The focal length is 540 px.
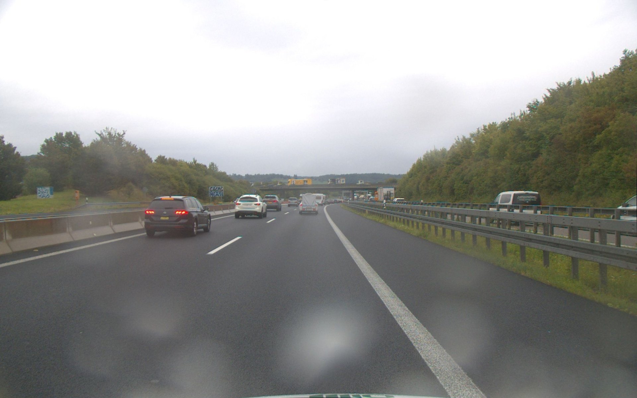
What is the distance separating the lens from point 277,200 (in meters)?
58.6

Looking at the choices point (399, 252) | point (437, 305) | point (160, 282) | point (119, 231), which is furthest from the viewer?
point (119, 231)

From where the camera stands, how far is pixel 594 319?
22.8 feet

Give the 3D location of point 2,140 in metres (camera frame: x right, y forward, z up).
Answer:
(-39.06, 65.05, 6.46)

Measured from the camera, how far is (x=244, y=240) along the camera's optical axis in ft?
61.0

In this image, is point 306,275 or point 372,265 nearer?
point 306,275

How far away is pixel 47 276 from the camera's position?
10208mm

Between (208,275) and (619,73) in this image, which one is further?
(619,73)

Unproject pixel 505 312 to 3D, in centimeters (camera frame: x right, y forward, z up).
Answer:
(248, 731, -152)

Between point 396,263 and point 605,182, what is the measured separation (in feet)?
111

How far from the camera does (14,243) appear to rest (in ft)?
45.2

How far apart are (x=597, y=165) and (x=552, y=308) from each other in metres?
37.0

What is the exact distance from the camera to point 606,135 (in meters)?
39.5

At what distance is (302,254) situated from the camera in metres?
14.4

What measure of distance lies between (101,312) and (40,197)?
66758mm

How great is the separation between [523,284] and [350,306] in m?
3.92

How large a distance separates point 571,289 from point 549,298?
4.37 ft

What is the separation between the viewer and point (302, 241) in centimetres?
1825

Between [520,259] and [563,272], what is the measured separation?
5.83ft

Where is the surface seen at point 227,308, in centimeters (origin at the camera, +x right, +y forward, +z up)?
(-134, 743, -149)

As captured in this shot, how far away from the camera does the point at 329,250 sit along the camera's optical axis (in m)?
15.6

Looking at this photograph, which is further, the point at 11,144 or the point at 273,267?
the point at 11,144

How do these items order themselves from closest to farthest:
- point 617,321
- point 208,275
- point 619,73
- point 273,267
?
point 617,321, point 208,275, point 273,267, point 619,73
